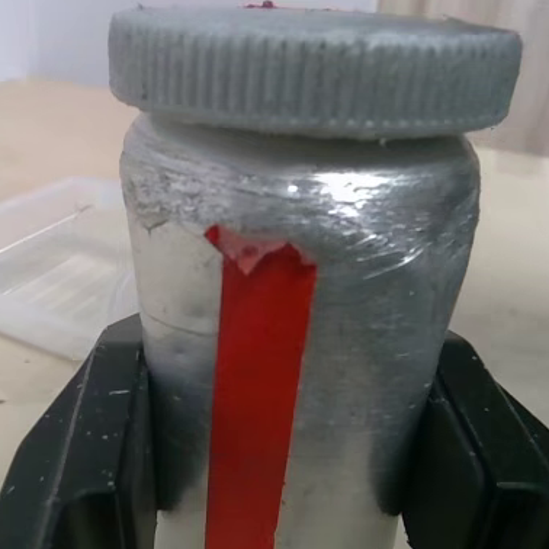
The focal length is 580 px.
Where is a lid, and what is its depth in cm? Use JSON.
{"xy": [326, 73], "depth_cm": 5.4}
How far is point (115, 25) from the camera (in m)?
0.06
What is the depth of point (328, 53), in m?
0.05
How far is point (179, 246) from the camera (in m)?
0.06
